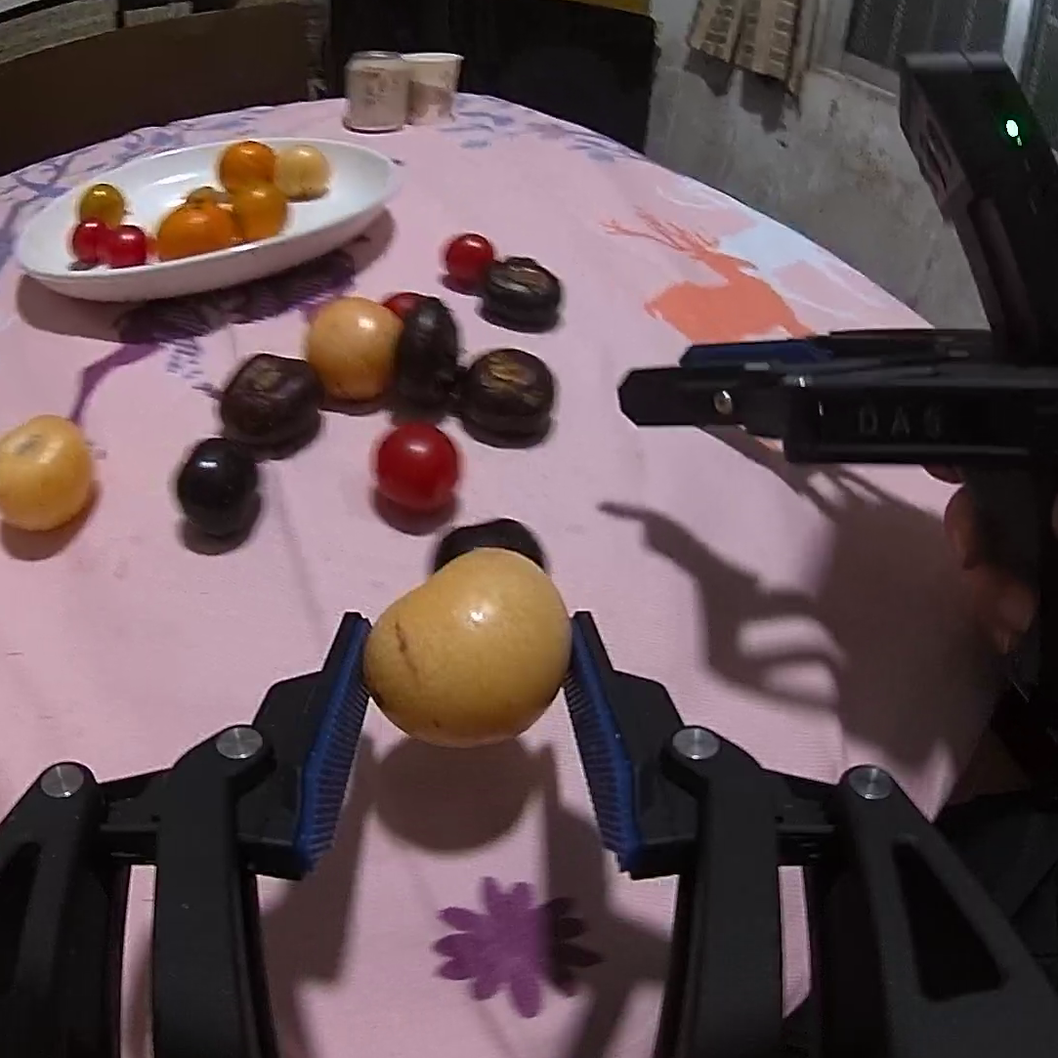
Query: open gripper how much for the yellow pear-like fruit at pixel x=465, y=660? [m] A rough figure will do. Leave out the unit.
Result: 0.04
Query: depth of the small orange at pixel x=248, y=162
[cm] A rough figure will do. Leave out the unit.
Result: 36
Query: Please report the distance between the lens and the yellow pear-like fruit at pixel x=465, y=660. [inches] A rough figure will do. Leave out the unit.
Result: 4
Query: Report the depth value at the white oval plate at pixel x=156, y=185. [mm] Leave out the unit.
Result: 388
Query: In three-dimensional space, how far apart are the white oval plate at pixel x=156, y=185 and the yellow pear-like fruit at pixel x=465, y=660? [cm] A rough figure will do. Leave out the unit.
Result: 46
